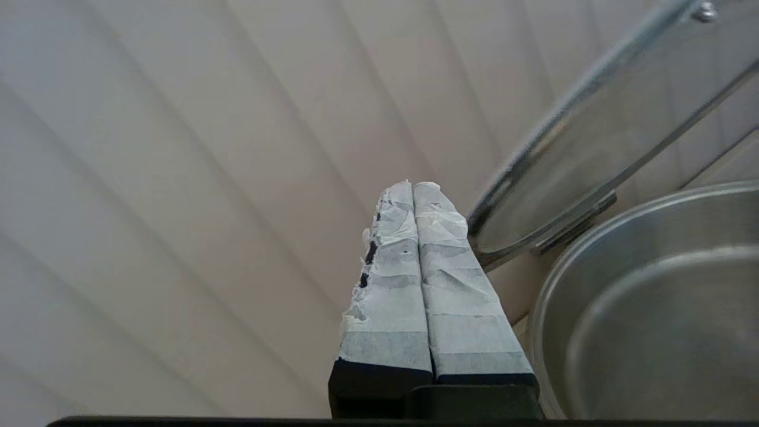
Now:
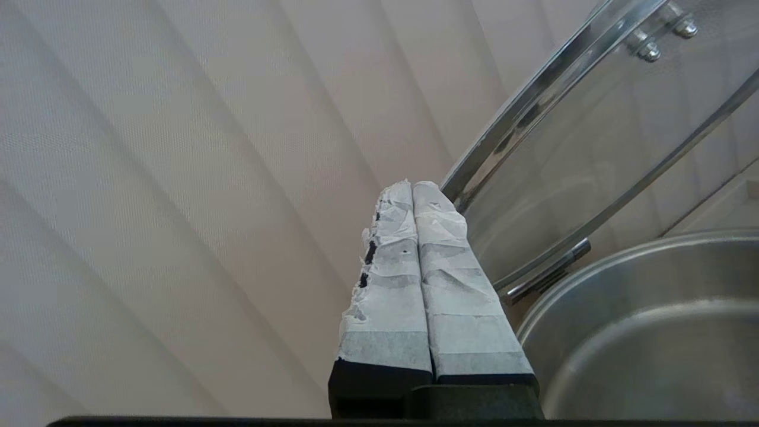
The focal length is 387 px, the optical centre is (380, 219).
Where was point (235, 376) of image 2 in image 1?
[295, 324]
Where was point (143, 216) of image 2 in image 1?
[211, 183]
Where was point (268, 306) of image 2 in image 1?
[322, 261]
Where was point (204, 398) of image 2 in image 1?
[269, 343]
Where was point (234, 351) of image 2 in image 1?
[293, 301]
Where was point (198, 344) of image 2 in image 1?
[263, 296]
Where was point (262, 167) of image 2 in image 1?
[314, 133]
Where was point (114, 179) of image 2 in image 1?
[184, 149]
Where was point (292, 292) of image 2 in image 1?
[342, 247]
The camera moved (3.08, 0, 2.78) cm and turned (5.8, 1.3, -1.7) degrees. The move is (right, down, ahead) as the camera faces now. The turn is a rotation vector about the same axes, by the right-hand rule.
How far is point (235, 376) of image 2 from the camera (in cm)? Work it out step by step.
Same point in image 1: (295, 324)
Lens distortion: small
Without the rotation = (295, 324) rotated by (-5.8, -1.3, 1.7) degrees = (279, 365)
Disparity in x = 279 - 235 = 44 px
Pixels from centre = 279 - 380 = -101 px
Depth = (focal length * move right - pixels from centre * move ahead) / disparity = (387 * 3.08 - (-101) * 2.78) / 44 = (1191.96 - (-280.78)) / 44 = 1472.74 / 44 = 33.5 cm
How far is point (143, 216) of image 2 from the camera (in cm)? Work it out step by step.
Same point in image 1: (211, 183)
Lens distortion: small
Without the rotation = (211, 183) rotated by (-5.8, -1.3, 1.7) degrees = (202, 217)
Disparity in x = 202 - 143 = 59 px
Pixels from centre = 202 - 380 = -178 px
Depth = (focal length * move right - pixels from centre * move ahead) / disparity = (387 * 3.08 - (-178) * 2.78) / 59 = (1191.96 - (-494.84)) / 59 = 1686.8 / 59 = 28.6 cm
